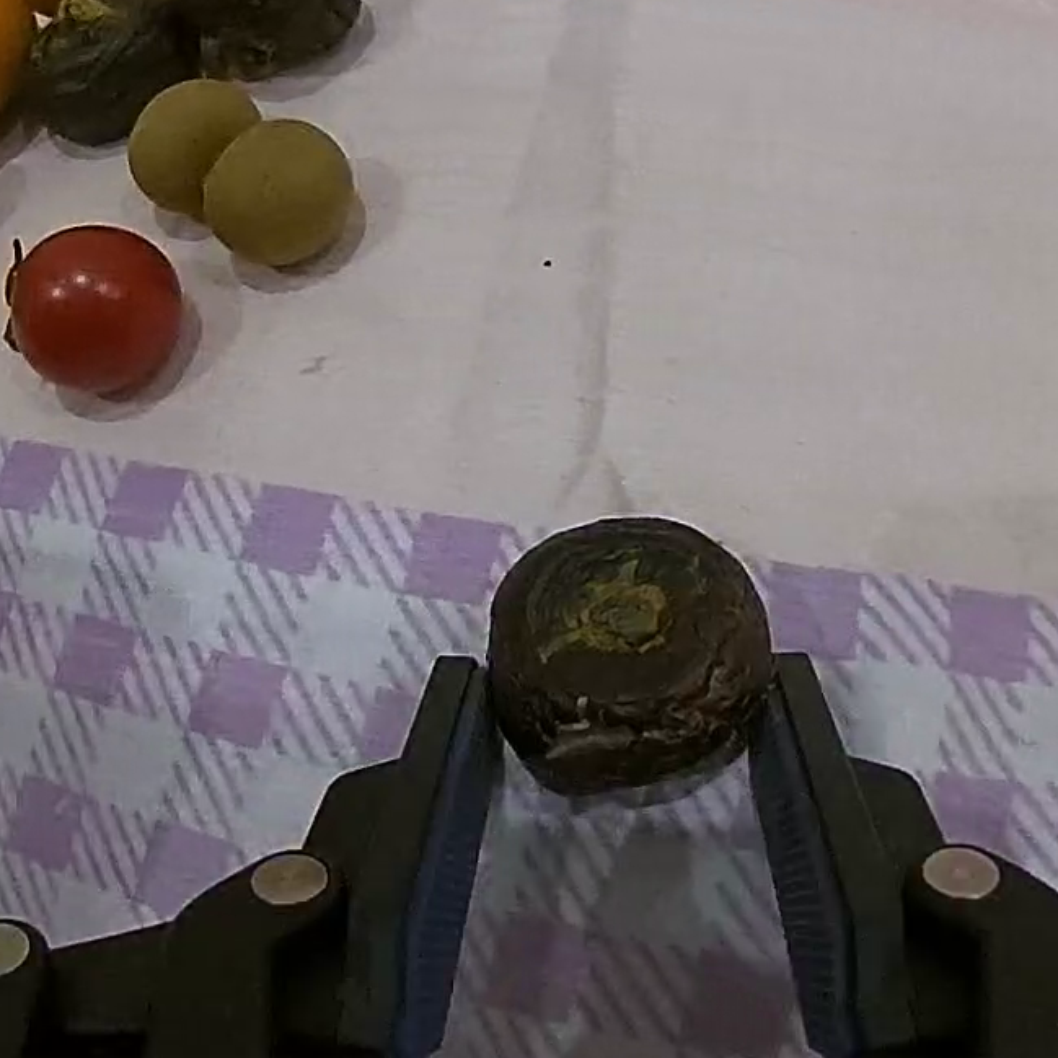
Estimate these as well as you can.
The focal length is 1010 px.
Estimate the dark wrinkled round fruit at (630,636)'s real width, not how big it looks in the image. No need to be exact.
Something like 3 centimetres.

